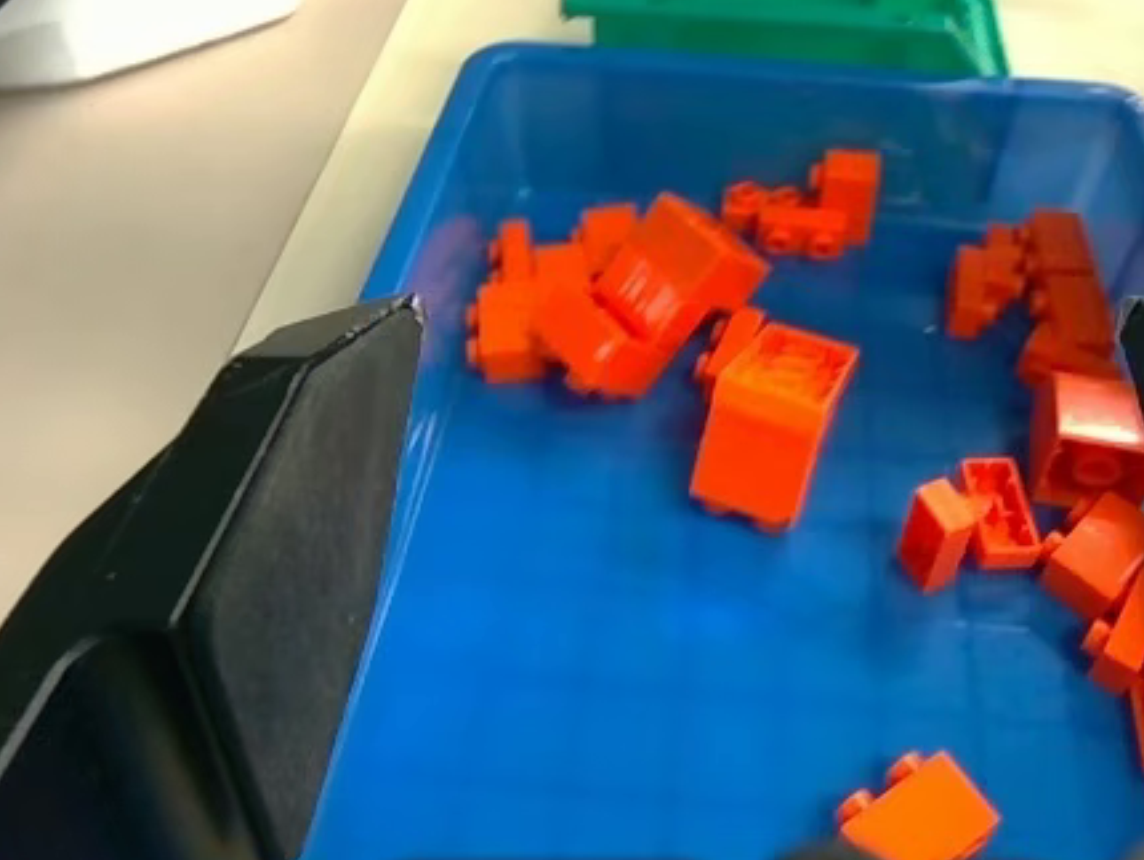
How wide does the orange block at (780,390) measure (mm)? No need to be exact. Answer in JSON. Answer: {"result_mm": 30}
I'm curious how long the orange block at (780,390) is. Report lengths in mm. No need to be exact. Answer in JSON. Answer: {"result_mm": 56}
